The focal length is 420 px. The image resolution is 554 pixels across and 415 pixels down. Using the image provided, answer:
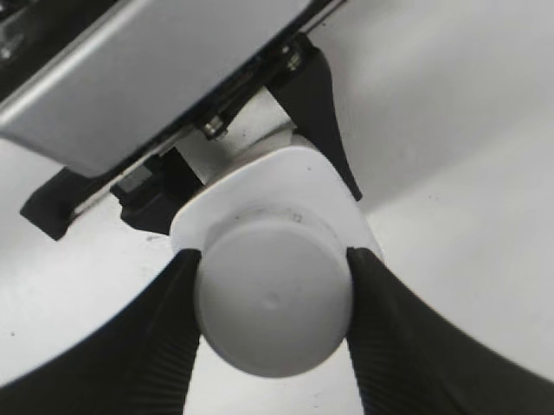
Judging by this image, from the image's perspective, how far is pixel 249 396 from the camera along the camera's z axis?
24.5 cm

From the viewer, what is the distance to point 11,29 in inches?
2.88

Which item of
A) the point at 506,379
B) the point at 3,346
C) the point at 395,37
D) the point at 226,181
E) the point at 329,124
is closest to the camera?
the point at 506,379

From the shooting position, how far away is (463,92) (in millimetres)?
205

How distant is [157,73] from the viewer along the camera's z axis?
7.7cm

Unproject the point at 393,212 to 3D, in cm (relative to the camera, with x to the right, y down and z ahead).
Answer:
(5.9, 1.1, 21.9)

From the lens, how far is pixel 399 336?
0.077 meters

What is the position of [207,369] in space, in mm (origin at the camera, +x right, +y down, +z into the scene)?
(-41, 102, 244)

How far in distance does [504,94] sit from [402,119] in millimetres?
48

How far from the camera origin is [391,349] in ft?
0.262

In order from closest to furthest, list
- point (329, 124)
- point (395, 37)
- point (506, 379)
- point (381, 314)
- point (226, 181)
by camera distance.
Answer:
point (506, 379)
point (381, 314)
point (226, 181)
point (329, 124)
point (395, 37)

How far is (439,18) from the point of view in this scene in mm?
199

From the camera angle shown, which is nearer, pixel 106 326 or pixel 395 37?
pixel 106 326

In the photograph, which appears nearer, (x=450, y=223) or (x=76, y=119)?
(x=76, y=119)

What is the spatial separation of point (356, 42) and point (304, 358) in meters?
0.156

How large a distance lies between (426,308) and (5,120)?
0.086 meters

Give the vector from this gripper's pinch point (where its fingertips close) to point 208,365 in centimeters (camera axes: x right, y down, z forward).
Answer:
(-3.9, 7.3, 12.2)

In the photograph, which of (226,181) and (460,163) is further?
(460,163)

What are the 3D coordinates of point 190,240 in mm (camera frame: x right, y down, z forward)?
(-26, 15, 127)

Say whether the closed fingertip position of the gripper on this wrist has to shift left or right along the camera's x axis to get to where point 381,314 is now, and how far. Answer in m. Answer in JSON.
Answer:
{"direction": "right", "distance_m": 0.022}

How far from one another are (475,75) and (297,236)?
0.505 feet

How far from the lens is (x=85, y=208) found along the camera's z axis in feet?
0.587

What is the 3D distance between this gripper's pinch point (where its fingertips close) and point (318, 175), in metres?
0.033

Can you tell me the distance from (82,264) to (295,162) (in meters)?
0.170

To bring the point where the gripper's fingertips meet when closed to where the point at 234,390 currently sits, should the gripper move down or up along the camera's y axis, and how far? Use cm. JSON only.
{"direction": "down", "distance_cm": 8.8}

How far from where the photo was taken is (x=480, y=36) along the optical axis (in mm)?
199

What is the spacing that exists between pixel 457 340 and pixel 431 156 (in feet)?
0.492
